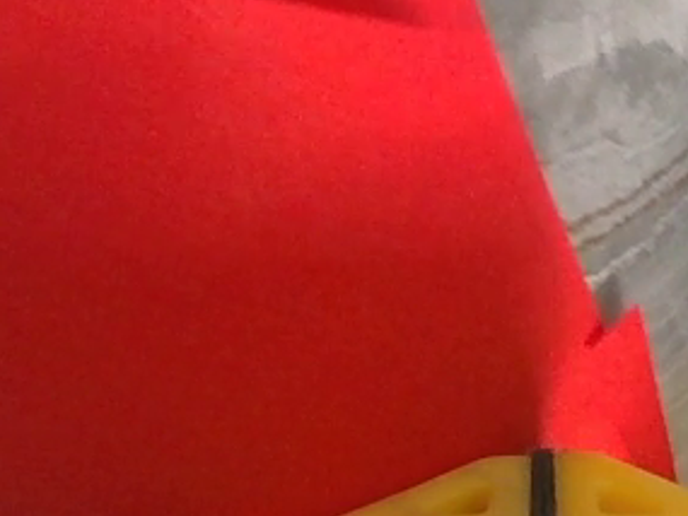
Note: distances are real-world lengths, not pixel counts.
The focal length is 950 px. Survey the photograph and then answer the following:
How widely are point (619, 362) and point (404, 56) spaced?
4.6cm

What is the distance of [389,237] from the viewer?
3.00 inches

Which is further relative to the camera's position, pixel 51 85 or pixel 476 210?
pixel 476 210

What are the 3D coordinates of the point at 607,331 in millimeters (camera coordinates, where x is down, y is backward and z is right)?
(8, -99, 28)

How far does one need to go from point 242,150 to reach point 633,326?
2.13 inches

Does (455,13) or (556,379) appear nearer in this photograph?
(455,13)

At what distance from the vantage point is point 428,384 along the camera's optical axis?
0.08 meters

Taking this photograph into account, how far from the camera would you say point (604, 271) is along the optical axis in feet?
0.32

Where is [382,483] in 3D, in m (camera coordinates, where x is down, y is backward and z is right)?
(0.019, -0.084, 0.004)

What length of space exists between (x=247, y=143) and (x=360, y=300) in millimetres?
17

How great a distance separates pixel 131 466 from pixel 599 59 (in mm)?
54

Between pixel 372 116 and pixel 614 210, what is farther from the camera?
pixel 614 210

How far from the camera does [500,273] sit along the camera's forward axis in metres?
0.09

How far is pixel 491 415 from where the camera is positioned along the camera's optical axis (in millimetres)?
90

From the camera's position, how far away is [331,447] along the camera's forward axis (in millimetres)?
79

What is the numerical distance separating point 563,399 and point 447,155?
0.107ft

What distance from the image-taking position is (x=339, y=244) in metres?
0.07

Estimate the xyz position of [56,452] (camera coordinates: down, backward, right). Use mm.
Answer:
(12, -65, -18)

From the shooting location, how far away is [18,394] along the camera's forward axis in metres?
0.06

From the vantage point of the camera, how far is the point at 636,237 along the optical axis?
100mm
